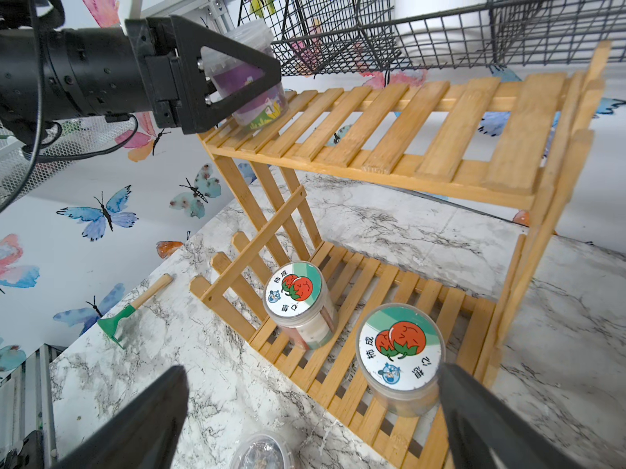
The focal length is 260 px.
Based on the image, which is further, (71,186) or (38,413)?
(71,186)

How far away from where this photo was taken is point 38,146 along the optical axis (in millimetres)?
176

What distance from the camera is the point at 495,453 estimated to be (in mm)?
72

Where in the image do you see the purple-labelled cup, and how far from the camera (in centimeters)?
(272, 106), 23.7 centimeters

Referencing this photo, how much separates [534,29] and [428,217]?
31.8 centimetres

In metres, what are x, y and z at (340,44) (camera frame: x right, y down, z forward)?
(0.028, -0.188, 0.278)

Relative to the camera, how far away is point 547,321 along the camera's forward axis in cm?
32.8

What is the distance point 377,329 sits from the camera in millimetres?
272

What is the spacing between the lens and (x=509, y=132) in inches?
5.63

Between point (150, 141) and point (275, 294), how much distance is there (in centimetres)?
50.5

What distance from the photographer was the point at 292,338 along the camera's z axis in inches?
13.99

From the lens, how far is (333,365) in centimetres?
34.8

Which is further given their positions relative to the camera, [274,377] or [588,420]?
[274,377]

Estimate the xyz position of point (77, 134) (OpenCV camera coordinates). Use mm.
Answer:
(-358, -141, 389)

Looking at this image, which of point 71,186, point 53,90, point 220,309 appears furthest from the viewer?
point 71,186

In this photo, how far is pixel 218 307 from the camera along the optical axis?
345mm

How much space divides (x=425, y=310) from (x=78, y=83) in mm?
410

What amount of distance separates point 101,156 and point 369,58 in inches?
22.79

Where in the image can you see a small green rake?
[120,320]
